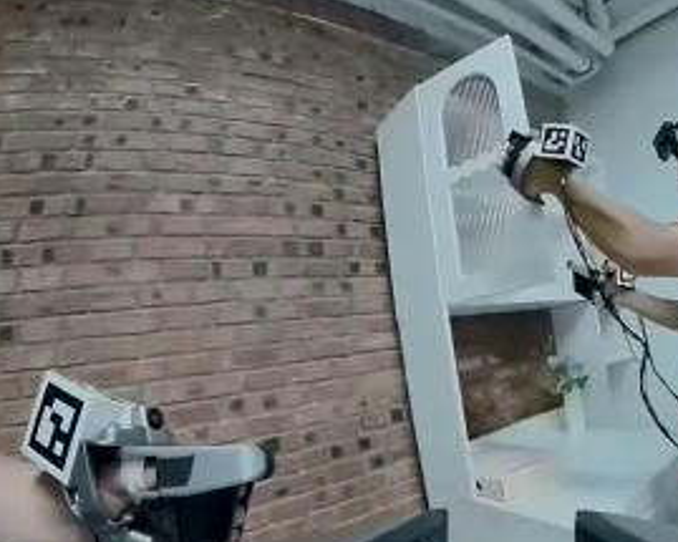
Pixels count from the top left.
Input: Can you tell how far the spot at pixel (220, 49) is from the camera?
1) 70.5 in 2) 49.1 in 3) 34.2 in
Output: 2) 49.1 in
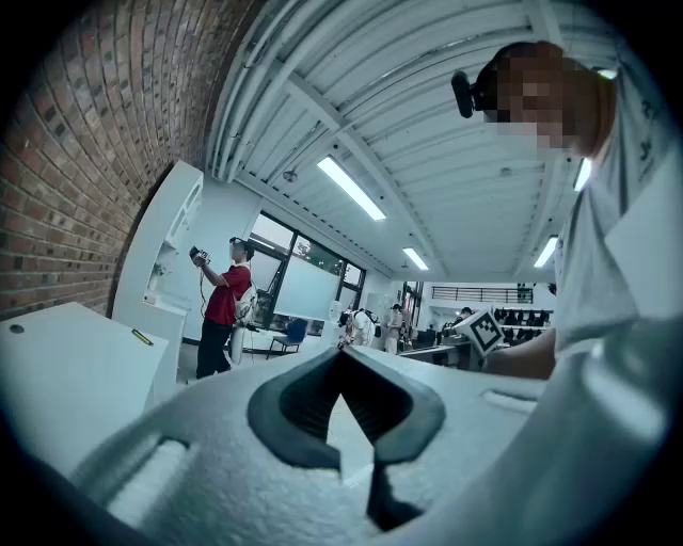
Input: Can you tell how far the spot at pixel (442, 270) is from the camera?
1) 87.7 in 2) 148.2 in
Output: 2) 148.2 in
